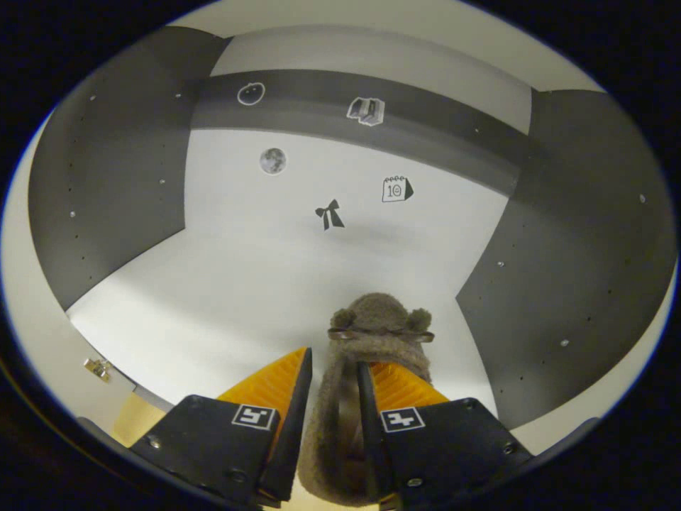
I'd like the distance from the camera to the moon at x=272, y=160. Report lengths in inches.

approx. 10.6 inches

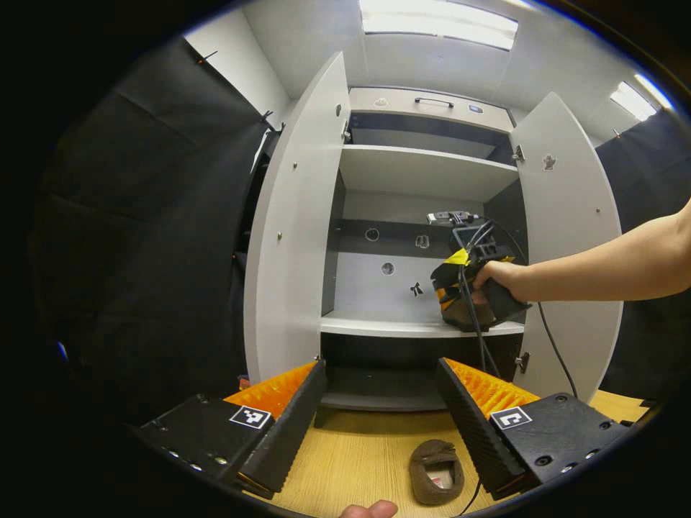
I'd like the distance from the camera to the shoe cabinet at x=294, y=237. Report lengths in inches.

approx. 12.4 inches

